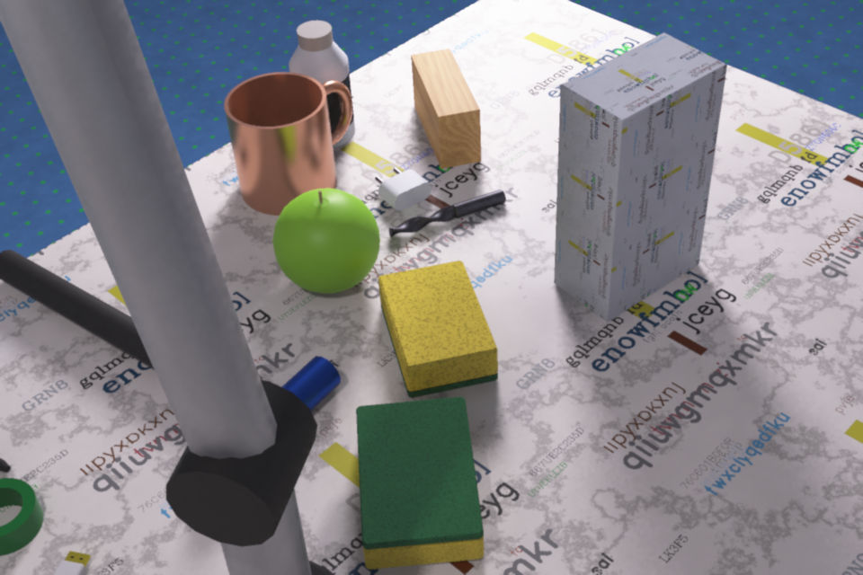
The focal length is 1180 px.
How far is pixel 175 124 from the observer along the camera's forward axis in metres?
2.74

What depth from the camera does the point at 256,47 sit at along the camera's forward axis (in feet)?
9.77

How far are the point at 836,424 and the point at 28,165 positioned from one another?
2.22 m

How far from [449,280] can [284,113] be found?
0.25 m

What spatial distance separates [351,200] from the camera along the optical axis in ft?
2.93

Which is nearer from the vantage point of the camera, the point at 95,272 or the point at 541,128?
the point at 95,272

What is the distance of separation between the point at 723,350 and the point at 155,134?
52.6 centimetres

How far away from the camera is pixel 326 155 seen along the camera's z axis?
3.237 feet

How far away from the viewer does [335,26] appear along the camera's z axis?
9.955 feet

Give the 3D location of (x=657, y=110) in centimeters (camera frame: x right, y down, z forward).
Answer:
(15.0, -11.8, 78.0)

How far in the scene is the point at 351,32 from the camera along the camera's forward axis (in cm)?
300.7

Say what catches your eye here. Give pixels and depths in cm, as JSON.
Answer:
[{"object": "sponge", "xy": [438, 329], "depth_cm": 84.1}]

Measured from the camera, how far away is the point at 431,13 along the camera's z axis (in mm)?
3060

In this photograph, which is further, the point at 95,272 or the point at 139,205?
the point at 95,272

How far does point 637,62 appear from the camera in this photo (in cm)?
81.2

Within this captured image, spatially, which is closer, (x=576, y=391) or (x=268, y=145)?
(x=576, y=391)

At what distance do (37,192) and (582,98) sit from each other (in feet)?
6.64

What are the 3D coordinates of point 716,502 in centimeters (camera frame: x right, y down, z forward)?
(18.3, 13.8, 75.7)
